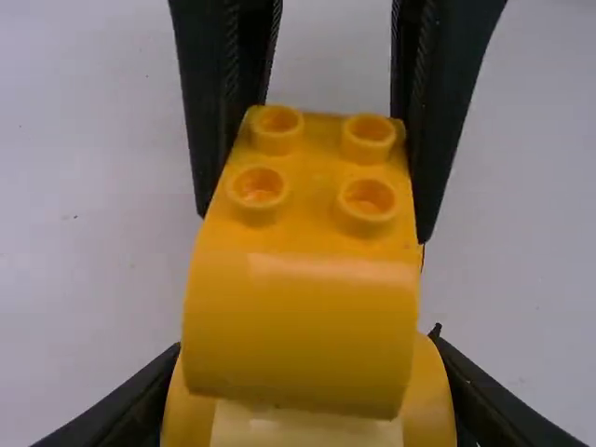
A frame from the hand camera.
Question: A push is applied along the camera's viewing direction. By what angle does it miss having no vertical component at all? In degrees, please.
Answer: 54

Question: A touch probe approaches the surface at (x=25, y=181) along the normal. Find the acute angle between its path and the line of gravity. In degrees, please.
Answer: 0

